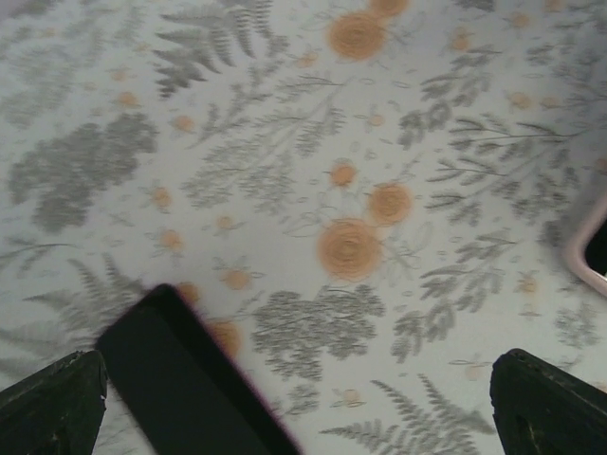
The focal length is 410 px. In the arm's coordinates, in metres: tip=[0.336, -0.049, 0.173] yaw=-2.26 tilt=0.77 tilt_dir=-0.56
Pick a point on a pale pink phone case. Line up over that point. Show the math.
Pale pink phone case: pixel (576, 245)
Going straight down, the gripper lands at: (332, 367)
Gap right in the image ≈ 0.149 m
Gap up in the image ≈ 0.067 m
Image right, in the arm's axes = (cos(yaw), sin(yaw)) = (cos(-2.26), sin(-2.26)) = (-0.636, -0.772)
Image up, in the arm's axes = (-sin(yaw), cos(yaw)) = (0.772, -0.636)
Move = gap right × image right + gap up × image up = 0.149 × (-0.636, -0.772) + 0.067 × (0.772, -0.636) = (-0.043, -0.158) m
New position = tip + move = (0.336, -0.049) + (-0.043, -0.158) = (0.293, -0.207) m
Distance to move = √((-0.043)² + (-0.158)²) = 0.164 m
Lined up to begin with (within 0.02 m)? 0.164 ≥ 0.02, so no
